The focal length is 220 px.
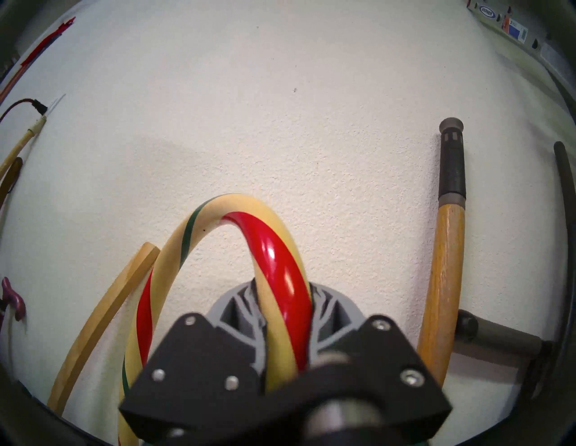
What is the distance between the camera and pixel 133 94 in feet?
1.413

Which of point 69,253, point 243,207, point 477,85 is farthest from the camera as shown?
point 477,85

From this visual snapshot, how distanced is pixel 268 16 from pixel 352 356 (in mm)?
754

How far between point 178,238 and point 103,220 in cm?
28.5

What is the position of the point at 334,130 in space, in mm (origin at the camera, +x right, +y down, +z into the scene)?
(83, -150, 360)

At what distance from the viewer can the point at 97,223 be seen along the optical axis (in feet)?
1.040

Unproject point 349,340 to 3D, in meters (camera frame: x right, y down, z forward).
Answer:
(0.022, 0.041, 0.070)

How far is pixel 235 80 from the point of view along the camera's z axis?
0.420m

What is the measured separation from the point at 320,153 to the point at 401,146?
0.136 meters

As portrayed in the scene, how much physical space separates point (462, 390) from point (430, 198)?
10.52 inches

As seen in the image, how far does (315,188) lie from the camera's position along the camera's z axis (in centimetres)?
32.1

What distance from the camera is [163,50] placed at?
48.9cm

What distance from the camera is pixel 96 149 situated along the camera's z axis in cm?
37.7

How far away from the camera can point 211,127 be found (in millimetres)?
376

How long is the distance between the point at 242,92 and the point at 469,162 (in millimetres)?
429

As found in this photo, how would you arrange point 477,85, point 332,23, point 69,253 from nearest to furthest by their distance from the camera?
1. point 69,253
2. point 477,85
3. point 332,23

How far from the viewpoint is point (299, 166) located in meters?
0.337

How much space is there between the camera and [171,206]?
32.2 centimetres

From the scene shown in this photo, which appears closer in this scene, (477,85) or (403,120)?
(403,120)

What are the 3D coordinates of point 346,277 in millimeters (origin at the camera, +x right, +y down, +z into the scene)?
(78, 74, 272)

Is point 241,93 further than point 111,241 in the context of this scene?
Yes

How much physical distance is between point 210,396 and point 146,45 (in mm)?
803

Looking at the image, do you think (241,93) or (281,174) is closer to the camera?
(281,174)
